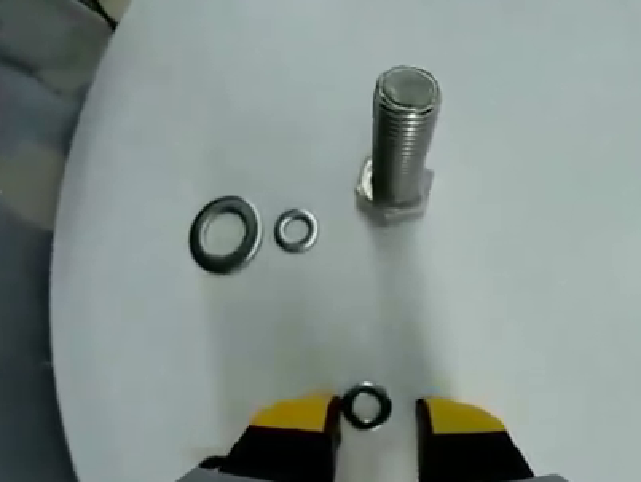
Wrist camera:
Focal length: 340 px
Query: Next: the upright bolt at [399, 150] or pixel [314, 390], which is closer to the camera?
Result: upright bolt at [399, 150]
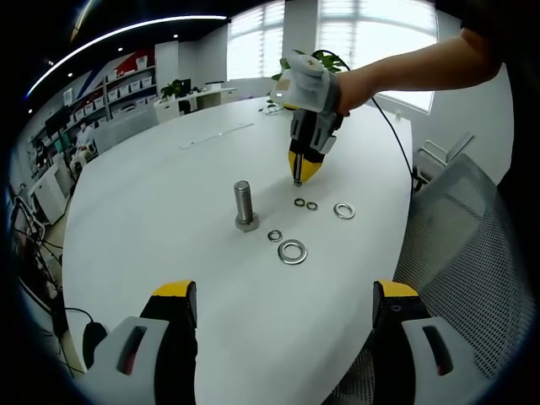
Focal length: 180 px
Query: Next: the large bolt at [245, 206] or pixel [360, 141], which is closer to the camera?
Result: large bolt at [245, 206]
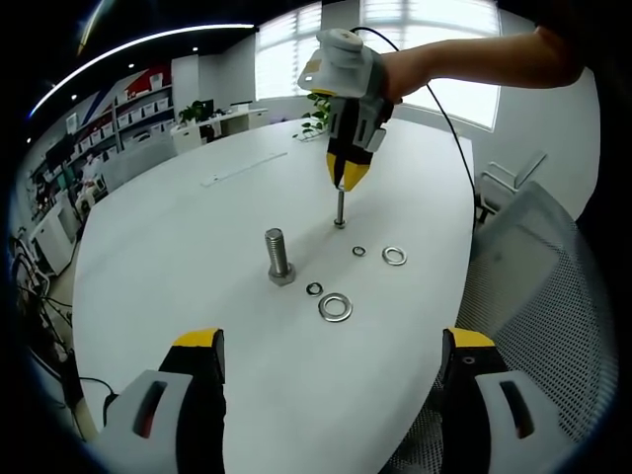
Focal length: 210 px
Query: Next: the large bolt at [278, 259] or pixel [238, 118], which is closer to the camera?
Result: large bolt at [278, 259]
